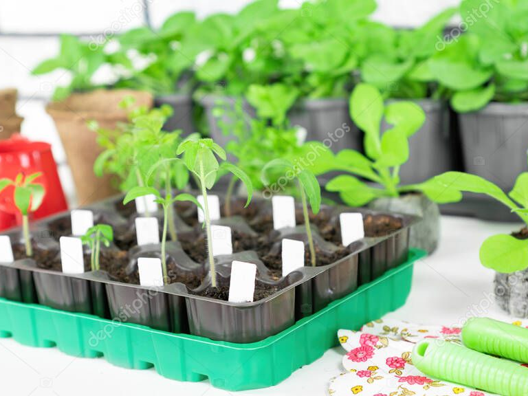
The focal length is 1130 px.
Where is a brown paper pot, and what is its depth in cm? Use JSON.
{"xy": [86, 137], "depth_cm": 79.0}
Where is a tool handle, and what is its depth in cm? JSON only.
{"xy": [524, 344], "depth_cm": 53.2}
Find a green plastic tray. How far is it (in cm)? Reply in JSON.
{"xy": [192, 348], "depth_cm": 54.7}
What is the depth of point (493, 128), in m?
0.710
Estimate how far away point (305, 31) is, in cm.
76.5
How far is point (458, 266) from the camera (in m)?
0.674
